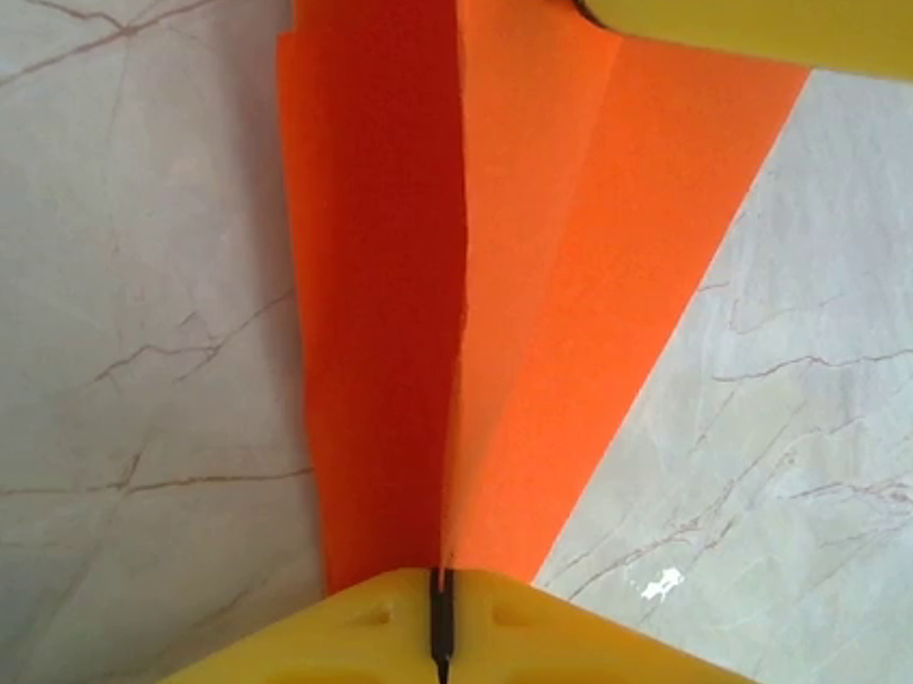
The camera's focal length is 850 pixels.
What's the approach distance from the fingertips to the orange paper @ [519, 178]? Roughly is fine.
2cm
